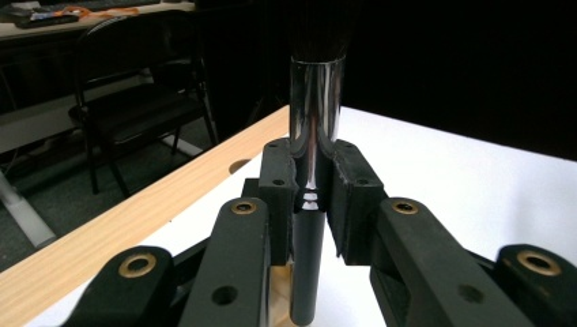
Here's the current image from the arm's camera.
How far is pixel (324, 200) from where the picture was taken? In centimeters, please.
approx. 9.8 cm
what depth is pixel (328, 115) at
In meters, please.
approx. 0.086 m
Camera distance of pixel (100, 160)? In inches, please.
approx. 61.7 in
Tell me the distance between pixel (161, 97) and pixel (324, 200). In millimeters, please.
approx. 1272 mm
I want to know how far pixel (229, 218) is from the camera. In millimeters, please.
approx. 70 mm
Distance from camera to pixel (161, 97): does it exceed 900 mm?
yes
